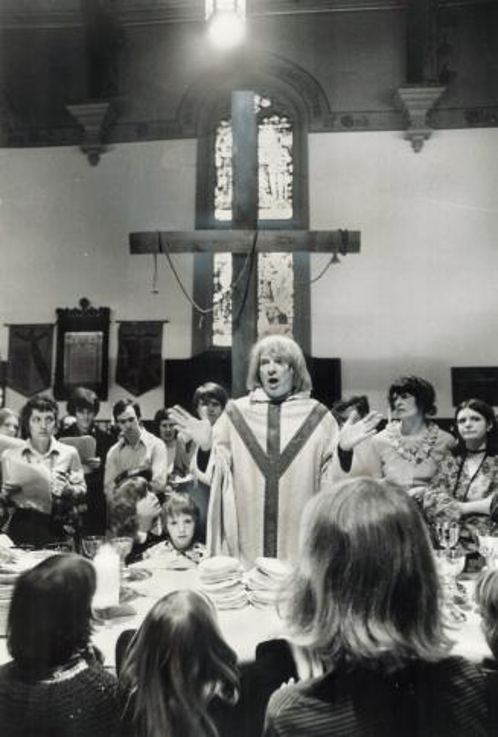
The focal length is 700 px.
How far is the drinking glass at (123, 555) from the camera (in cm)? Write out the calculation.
Edge pixels: (110, 539), (122, 576)
True size ≈ 12.6 cm
Apparent size = √((122 − 110)² + (576 − 539)²) = 39 px
Depth = focal length × true size / apparent size = 700 × 12.6 / 39 = 226.2 cm
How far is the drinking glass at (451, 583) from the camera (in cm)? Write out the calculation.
Edge pixels: (445, 551), (451, 624)
True size ≈ 23.0 cm
Apparent size = √((451 − 445)² + (624 − 551)²) = 73 px
Depth = focal length × true size / apparent size = 700 × 23.0 / 73 = 220.5 cm
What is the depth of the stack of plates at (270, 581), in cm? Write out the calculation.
Edge pixels: (266, 557), (266, 606)
True size ≈ 15.1 cm
Apparent size = 606 − 557 = 49 px
Depth = focal length × true size / apparent size = 700 × 15.1 / 49 = 215.7 cm
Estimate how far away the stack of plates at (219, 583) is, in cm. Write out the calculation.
Edge pixels: (222, 556), (222, 610)
True size ≈ 16.6 cm
Apparent size = 610 − 556 = 54 px
Depth = focal length × true size / apparent size = 700 × 16.6 / 54 = 215.2 cm
